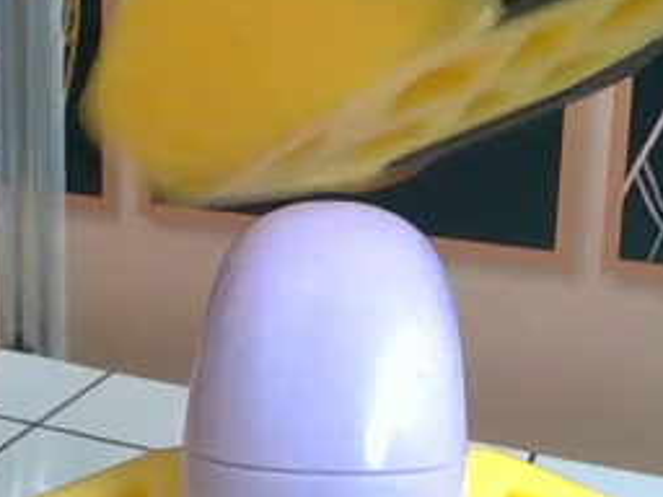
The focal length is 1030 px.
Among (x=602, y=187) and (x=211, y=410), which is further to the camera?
(x=602, y=187)

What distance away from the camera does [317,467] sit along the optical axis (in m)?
0.069

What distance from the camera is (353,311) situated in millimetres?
74

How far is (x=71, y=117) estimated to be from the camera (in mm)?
796

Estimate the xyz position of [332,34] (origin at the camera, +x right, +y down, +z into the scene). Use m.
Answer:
(0.000, -0.018, 0.083)

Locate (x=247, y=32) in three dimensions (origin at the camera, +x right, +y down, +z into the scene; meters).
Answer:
(-0.007, -0.018, 0.086)

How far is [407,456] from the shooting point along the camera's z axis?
0.230ft

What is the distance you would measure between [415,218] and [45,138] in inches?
11.77

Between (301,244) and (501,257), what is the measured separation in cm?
64.6

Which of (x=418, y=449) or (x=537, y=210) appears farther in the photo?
(x=537, y=210)

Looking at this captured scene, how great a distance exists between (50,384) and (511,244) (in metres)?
0.333

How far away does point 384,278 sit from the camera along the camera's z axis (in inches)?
3.01

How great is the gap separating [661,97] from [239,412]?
0.632 meters

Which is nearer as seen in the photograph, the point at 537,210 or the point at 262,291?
the point at 262,291

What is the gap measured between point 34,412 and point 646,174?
428 mm

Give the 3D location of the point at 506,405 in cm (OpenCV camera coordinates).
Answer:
(12.1, 10.8, 73.3)

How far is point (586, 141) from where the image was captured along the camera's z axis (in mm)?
676

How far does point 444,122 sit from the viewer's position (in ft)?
0.376

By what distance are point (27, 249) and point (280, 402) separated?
0.781 m

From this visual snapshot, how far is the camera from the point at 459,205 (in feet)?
2.351

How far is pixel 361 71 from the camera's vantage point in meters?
0.084
